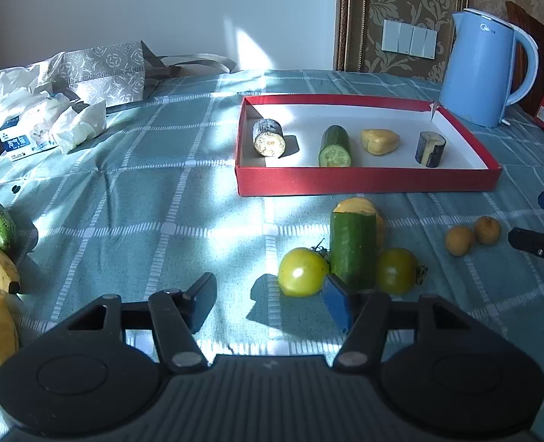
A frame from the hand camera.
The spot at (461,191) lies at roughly 27.8cm from the camera.
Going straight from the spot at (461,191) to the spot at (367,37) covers 53.4cm.
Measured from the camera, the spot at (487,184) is 26.7cm away.
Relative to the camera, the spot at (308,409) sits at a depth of 4.6cm.
